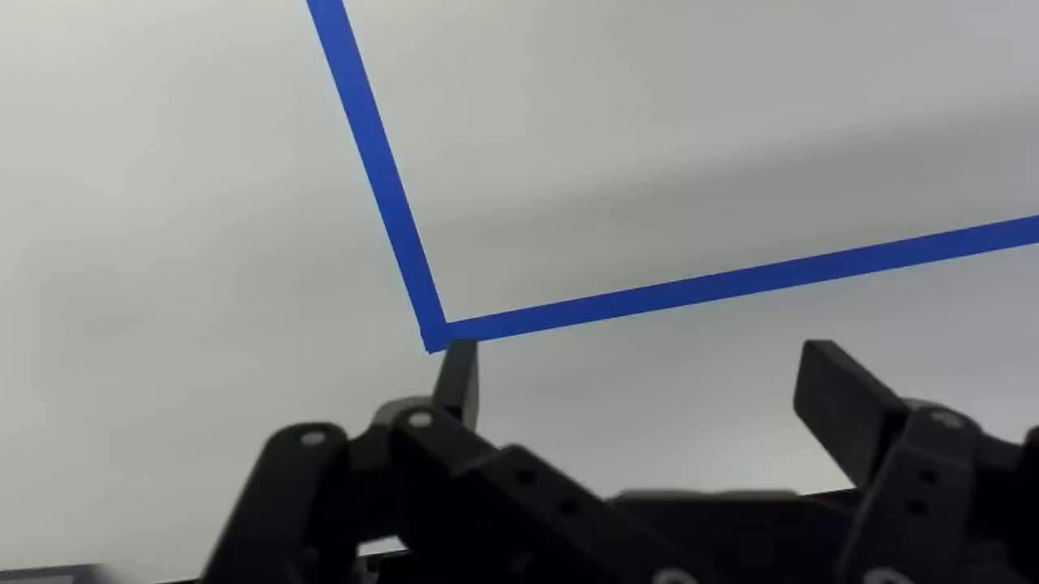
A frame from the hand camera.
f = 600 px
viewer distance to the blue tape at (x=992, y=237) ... 45.3 cm
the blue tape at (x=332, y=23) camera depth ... 39.7 cm
